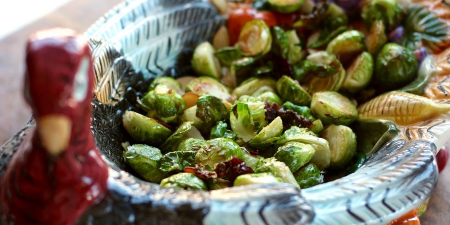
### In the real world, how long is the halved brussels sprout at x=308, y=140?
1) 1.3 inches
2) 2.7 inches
1)

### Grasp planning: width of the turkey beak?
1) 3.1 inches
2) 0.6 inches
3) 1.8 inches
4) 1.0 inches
2)

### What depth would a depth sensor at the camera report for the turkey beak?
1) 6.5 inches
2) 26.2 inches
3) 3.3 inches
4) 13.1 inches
4)

